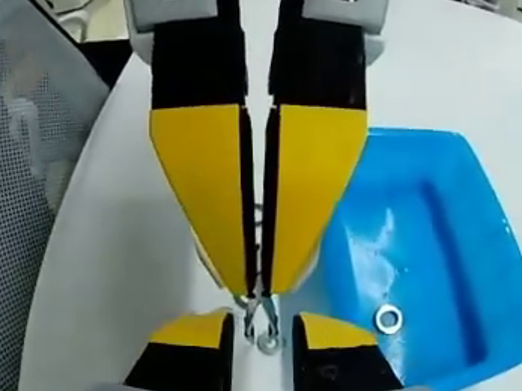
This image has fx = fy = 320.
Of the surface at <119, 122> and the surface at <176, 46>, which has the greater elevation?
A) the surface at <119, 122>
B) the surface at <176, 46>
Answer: B
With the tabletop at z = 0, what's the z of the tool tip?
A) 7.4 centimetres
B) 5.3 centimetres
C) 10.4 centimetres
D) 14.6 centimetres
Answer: B
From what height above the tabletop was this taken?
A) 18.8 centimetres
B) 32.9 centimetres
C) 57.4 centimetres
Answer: A
